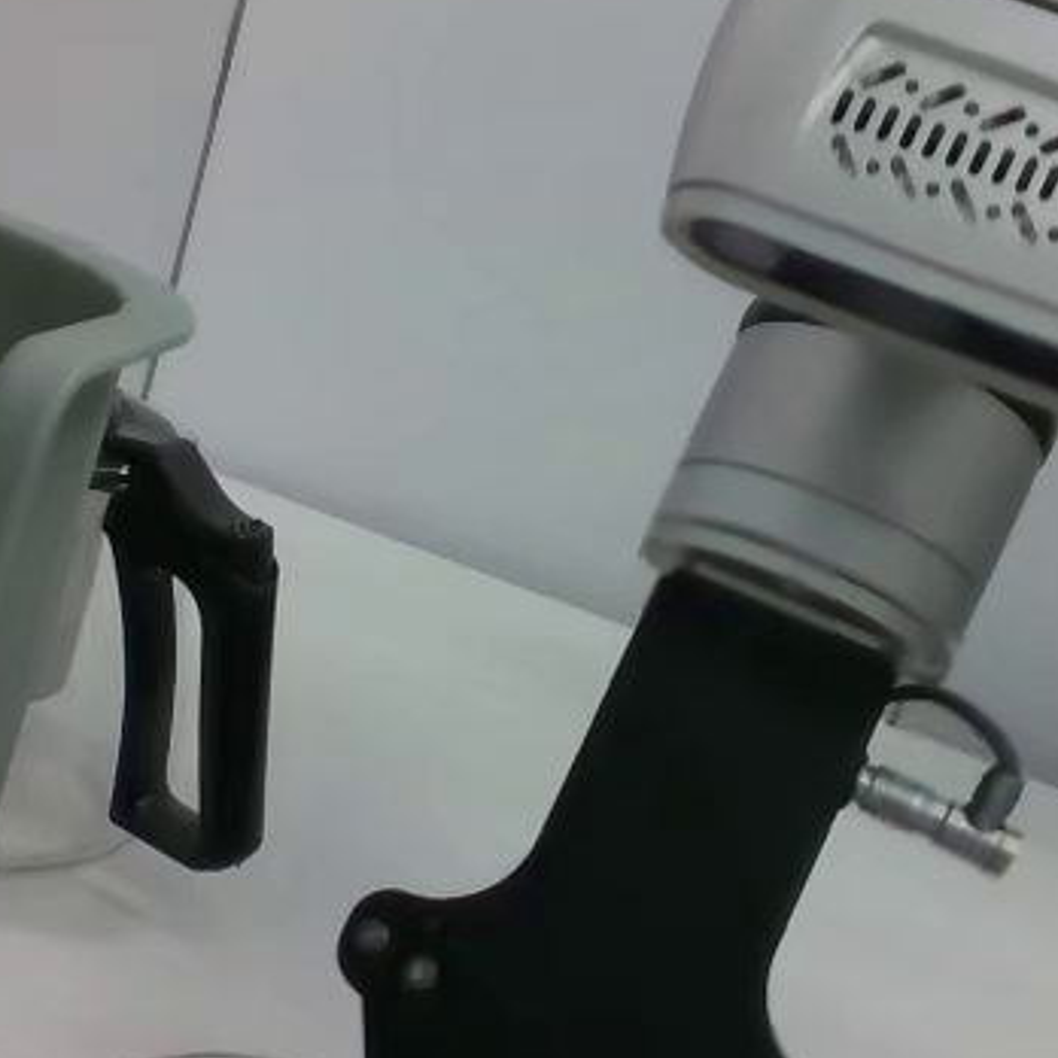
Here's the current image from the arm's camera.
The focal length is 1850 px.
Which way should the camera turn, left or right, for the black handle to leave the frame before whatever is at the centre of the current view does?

right

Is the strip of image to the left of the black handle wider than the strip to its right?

no

